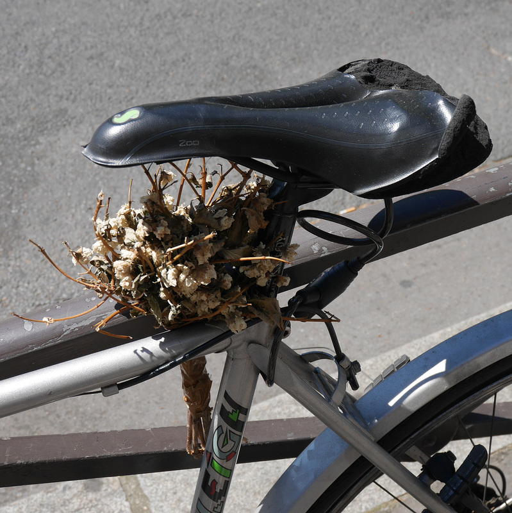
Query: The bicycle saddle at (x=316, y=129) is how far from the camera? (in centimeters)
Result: The depth is 61.5 cm.
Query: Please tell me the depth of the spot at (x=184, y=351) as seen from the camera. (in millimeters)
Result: That's 640 mm.
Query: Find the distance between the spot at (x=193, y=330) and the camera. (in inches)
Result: 25.5 in.
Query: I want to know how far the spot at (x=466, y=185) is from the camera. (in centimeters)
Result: I'd estimate 79.2 cm.
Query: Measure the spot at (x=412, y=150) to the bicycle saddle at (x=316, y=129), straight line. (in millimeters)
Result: 65 mm
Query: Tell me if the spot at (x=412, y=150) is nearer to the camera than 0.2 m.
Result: No
